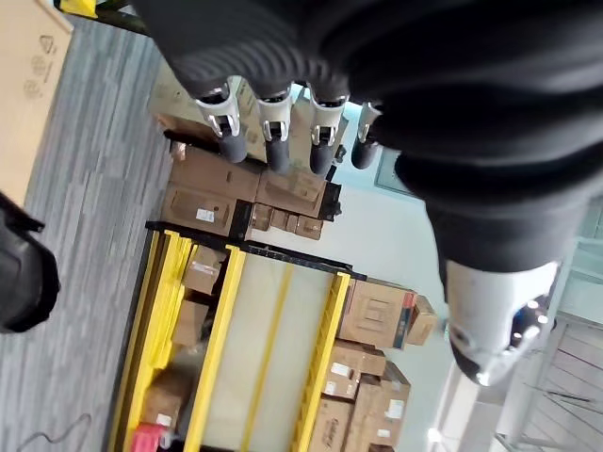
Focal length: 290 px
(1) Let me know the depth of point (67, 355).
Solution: 1.39m
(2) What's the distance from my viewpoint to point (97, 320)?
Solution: 1.56m
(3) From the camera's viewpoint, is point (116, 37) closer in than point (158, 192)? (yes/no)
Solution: yes
